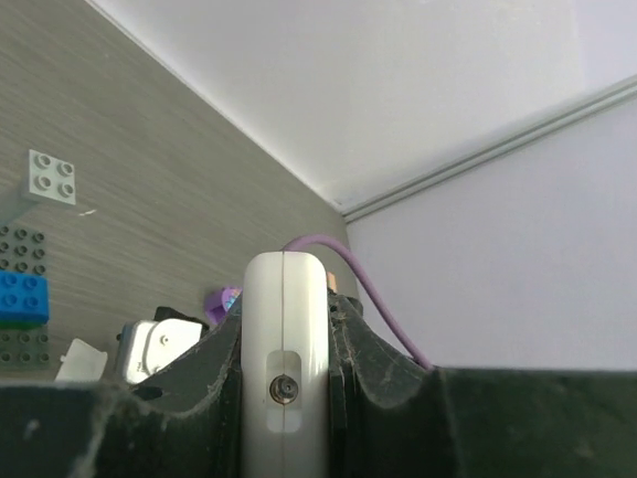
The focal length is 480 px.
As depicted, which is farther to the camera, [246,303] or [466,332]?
[466,332]

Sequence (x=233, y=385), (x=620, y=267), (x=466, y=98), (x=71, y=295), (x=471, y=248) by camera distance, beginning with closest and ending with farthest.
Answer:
(x=233, y=385) → (x=71, y=295) → (x=620, y=267) → (x=466, y=98) → (x=471, y=248)

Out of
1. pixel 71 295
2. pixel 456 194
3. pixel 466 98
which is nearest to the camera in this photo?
pixel 71 295

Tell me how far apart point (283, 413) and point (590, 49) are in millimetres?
1027

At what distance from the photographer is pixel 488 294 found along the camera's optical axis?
0.966 meters

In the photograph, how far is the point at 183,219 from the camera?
641 mm

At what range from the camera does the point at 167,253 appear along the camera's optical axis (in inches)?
23.07

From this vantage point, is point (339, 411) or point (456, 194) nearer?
point (339, 411)

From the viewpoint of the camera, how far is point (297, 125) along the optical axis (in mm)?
944

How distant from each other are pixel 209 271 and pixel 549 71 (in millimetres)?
749

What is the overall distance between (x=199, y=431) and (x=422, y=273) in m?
1.031

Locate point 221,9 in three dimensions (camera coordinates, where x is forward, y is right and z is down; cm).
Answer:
(71.8, -14.7, -34.7)

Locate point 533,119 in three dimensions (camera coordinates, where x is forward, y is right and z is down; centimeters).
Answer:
(102.7, 45.7, -25.4)

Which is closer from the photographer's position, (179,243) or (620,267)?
(179,243)

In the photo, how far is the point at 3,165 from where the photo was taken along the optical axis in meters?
0.438

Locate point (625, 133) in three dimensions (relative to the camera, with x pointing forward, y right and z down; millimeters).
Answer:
(951, 604, -209)

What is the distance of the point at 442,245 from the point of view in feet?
3.491

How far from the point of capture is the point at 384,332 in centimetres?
104.7

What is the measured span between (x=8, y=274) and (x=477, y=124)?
3.016 ft

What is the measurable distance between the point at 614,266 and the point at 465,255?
0.890 feet

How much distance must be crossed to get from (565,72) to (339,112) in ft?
1.453

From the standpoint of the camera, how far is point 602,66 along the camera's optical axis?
0.935m

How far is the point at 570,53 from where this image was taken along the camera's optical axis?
89.5 centimetres
